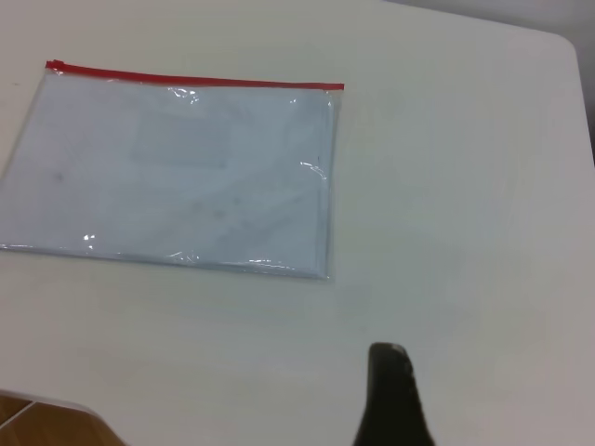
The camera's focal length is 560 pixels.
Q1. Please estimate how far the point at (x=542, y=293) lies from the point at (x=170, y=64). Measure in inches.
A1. 17.5

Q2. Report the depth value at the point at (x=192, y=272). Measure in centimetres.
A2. 49.7

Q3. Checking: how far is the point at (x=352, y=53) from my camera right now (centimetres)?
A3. 65.7

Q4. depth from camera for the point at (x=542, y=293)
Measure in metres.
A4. 0.516

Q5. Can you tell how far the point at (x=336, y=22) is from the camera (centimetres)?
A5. 68.3

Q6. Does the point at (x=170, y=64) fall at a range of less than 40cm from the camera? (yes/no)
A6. no

